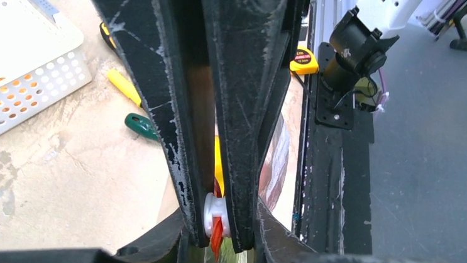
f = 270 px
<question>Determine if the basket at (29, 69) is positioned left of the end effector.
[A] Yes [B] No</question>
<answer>A</answer>
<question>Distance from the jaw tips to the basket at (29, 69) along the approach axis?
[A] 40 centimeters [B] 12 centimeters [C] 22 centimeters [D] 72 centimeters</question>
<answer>C</answer>
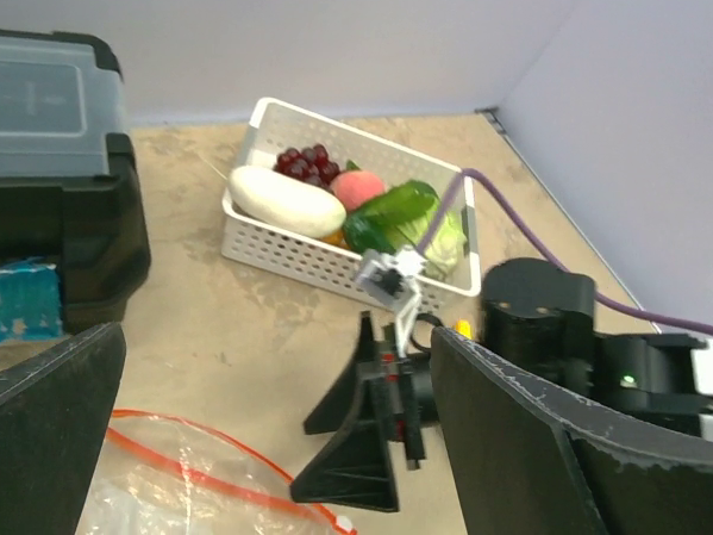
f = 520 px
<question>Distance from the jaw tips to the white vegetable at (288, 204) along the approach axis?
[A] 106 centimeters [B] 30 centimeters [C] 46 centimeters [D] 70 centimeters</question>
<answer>B</answer>
